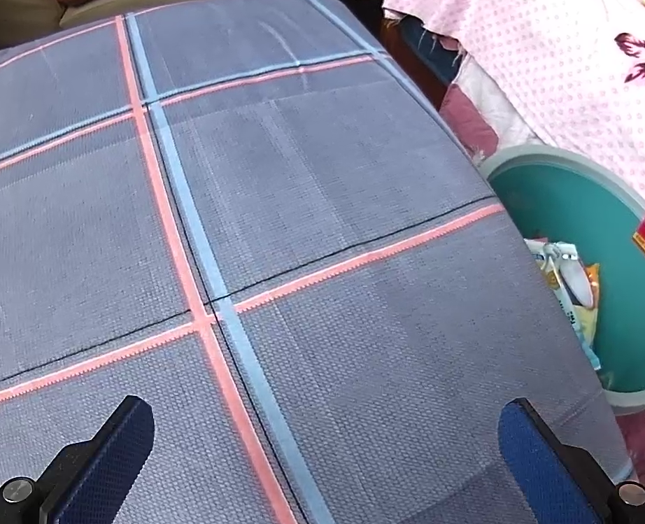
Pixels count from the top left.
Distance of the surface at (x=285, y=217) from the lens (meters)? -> 0.206 meters
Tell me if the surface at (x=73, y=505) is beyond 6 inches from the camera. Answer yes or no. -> no
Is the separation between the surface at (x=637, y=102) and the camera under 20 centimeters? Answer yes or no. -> no
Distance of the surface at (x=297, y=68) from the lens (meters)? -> 0.276 meters
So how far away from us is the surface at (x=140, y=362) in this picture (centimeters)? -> 16.4 centimeters
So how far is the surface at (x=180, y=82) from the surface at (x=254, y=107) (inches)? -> 2.4 inches
